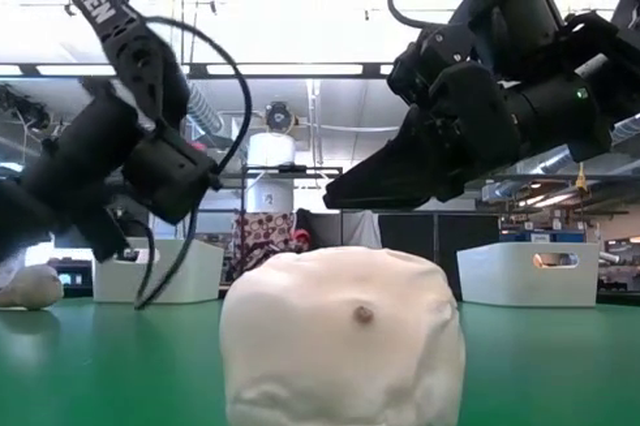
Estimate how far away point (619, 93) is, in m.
0.31
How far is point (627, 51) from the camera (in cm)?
30.1
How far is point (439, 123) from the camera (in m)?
0.29
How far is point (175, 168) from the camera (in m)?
0.38
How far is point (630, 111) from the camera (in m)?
0.32
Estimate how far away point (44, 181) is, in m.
0.36
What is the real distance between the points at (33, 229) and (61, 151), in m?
0.09
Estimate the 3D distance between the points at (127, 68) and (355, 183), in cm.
24.0
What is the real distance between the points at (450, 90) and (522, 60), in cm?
12.8
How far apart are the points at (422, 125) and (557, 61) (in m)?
0.14
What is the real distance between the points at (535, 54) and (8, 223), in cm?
39.8
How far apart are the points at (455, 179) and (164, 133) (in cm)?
26.3
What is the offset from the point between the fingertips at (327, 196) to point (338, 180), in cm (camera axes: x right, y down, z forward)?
0.7, -0.9, -2.3
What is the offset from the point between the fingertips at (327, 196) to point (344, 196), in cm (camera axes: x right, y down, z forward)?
1.1, 0.2, -2.3
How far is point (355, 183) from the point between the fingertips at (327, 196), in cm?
3.2
